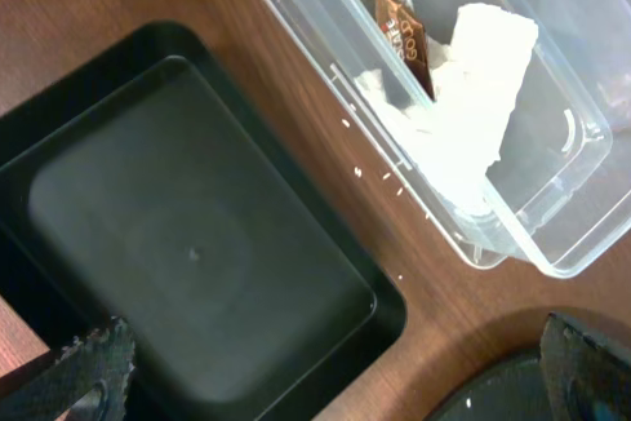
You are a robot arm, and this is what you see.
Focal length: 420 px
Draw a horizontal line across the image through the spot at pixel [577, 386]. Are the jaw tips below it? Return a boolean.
false

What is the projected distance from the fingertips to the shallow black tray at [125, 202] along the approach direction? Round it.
19cm

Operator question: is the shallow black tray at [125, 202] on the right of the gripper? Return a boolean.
false

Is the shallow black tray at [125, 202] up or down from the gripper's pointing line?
down

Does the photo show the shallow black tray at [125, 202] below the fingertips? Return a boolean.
false

